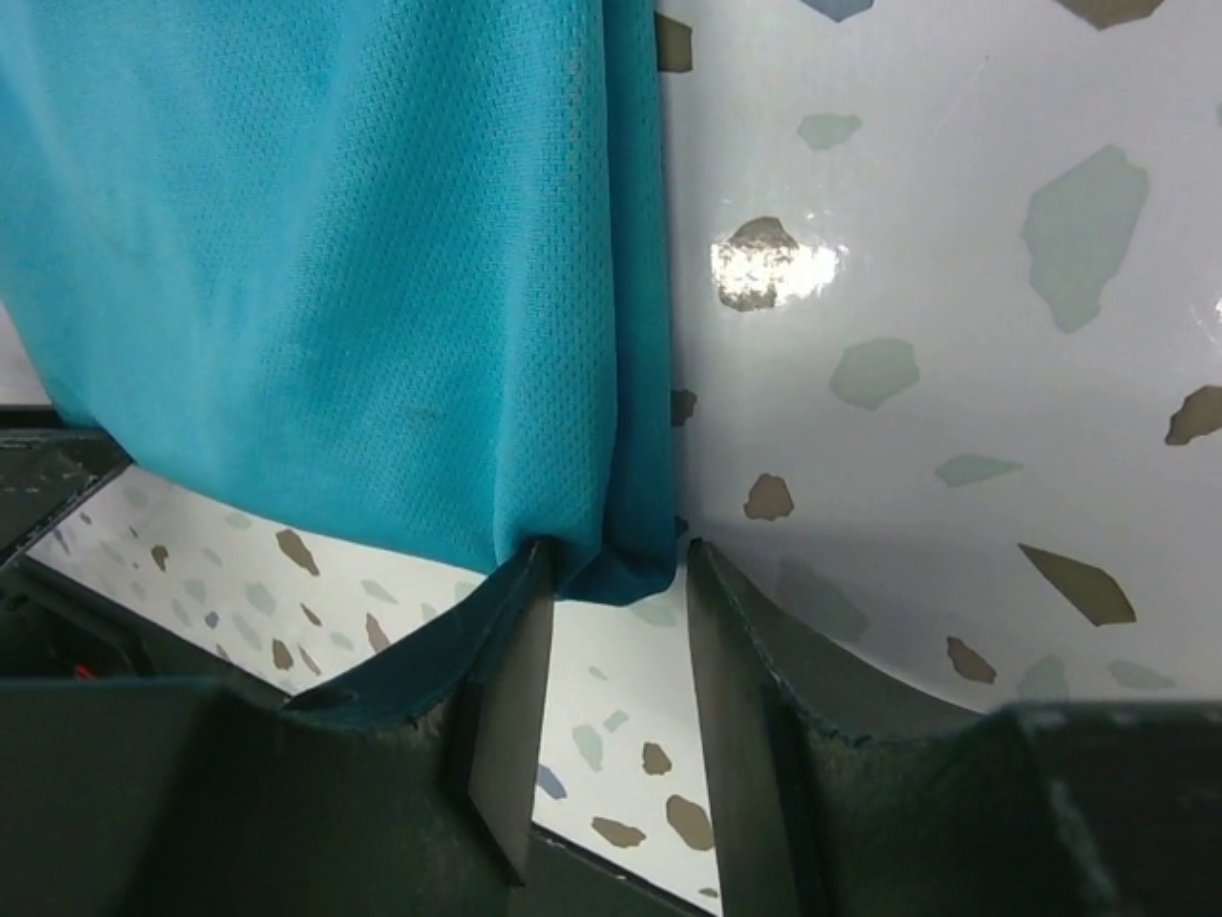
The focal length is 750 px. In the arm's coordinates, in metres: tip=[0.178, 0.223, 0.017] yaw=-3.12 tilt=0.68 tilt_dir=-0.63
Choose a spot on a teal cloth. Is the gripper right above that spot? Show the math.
Teal cloth: pixel (333, 249)
Going straight down, the gripper lands at: (619, 560)
Offset right in the picture ≈ -0.054 m
Offset up in the picture ≈ 0.057 m
Picture right, in the arm's axes = (cos(yaw), sin(yaw)) = (cos(-3.12), sin(-3.12)) = (-1.000, -0.022)
Picture up, in the arm's axes = (-sin(yaw), cos(yaw)) = (0.022, -1.000)
Move = offset right × picture right + offset up × picture up = -0.054 × (-1.000, -0.022) + 0.057 × (0.022, -1.000) = (0.055, -0.056) m
Goal = tip + move = (0.178, 0.223) + (0.055, -0.056) = (0.233, 0.167) m
Length of the move = √(0.055² + (-0.056)²) = 0.078 m
Lined up (within 0.02 m)? 0.078 ≥ 0.02, so no
